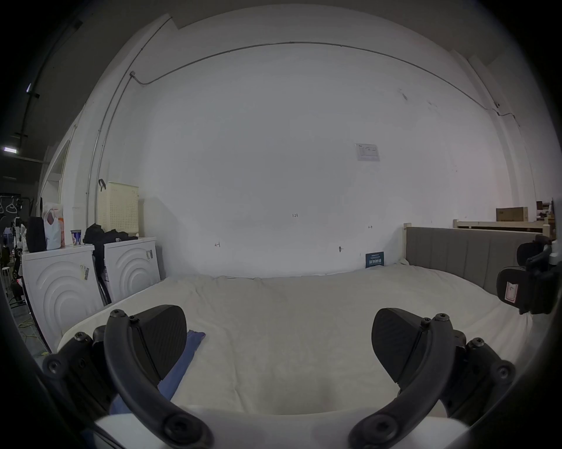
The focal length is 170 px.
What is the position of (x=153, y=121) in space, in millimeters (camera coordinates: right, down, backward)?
(-1501, -1230, -1327)

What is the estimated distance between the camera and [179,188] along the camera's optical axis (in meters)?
1.323

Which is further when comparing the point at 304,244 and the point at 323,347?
the point at 304,244

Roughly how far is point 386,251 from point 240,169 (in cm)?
140.0

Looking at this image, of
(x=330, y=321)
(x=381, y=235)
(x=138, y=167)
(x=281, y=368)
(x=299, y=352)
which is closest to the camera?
(x=281, y=368)

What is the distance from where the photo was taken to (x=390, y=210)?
1227mm

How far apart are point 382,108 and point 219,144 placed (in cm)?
165.3

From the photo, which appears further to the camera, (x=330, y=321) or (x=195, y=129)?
(x=195, y=129)

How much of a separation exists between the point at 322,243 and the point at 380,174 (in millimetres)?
783

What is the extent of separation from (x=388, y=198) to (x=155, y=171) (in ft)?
7.322

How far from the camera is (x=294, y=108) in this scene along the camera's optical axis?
4.114 ft

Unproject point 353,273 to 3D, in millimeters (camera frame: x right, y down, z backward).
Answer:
(537, 355, -1133)

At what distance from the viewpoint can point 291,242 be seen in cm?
127.2

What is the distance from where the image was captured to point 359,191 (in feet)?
4.082

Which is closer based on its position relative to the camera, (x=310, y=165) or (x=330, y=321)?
(x=330, y=321)

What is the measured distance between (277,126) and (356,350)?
60.63 inches

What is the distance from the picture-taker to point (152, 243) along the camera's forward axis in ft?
3.885

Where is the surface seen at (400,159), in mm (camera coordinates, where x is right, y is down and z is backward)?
(1115, -614, -1214)

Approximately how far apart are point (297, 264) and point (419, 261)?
950 mm

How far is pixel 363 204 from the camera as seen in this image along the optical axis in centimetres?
124.4

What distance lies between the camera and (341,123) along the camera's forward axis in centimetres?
124.0

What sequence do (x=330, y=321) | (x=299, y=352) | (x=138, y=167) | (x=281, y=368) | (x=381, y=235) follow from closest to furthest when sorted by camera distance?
1. (x=281, y=368)
2. (x=299, y=352)
3. (x=330, y=321)
4. (x=381, y=235)
5. (x=138, y=167)

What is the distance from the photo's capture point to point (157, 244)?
134.7 cm
